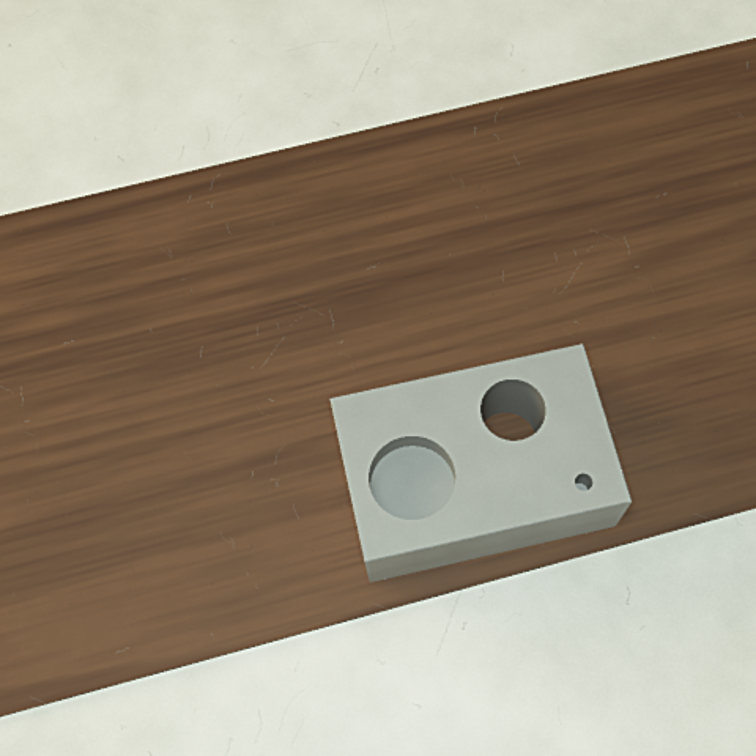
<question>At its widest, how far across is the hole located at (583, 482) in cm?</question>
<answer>0.9</answer>
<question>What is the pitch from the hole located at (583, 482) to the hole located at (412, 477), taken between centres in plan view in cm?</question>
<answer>8.1</answer>
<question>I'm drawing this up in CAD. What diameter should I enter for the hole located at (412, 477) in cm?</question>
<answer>4.1</answer>
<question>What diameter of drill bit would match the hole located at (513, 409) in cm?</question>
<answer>3.2</answer>
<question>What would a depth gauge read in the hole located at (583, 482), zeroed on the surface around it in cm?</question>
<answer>1.7</answer>
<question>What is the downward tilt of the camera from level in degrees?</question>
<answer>69</answer>
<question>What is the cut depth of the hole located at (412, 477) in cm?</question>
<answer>1.6</answer>
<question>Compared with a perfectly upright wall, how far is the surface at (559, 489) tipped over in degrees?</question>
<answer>90</answer>
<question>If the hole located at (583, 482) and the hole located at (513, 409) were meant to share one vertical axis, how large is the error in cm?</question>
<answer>4.8</answer>
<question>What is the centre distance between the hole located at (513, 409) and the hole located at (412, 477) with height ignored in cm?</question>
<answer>5.9</answer>
